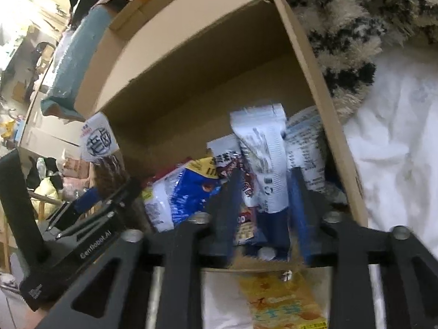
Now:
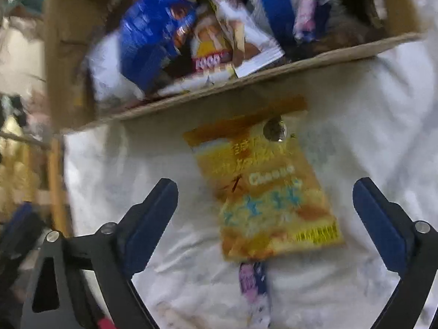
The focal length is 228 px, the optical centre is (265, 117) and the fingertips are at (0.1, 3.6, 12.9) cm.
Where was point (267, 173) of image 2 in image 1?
[279, 297]
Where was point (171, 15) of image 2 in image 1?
[203, 189]
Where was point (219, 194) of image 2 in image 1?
[250, 304]
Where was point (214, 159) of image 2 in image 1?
[246, 285]
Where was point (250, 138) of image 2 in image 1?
[269, 277]
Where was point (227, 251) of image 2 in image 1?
out of view
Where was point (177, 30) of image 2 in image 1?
[209, 198]
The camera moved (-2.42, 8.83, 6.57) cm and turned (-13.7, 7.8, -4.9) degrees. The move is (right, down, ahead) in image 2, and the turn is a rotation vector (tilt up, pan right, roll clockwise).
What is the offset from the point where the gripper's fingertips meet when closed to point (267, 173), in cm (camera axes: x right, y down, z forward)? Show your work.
Same point in image 1: (279, 297)
Lens distortion: too large to triangulate
Depth ≈ 12.4 cm
Right of the camera = (x - centre x) * depth / focal length = (267 - 265) * 12.4 / 228 = 0.1 cm
Down from the camera = (y - centre y) * depth / focal length = (173 - 117) * 12.4 / 228 = 3.0 cm
From the fingertips = (right, down, depth) - fingertips = (0.1, 3.0, 12.4) - (0.1, 3.6, 12.9) = (0.0, -0.6, -0.5) cm
Would closing now pinch that exact spot? yes
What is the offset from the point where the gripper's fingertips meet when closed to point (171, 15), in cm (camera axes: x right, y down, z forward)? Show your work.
Same point in image 1: (203, 189)
Lens distortion: too large to triangulate
Depth ≈ 14.1 cm
Right of the camera ≈ -6.6 cm
Down from the camera ≈ -7.2 cm
From the fingertips = (right, down, depth) - fingertips = (-6.6, -7.2, 14.1) - (0.1, 3.6, 12.9) = (-6.7, -10.8, 1.2) cm
Would closing now pinch that exact spot? no
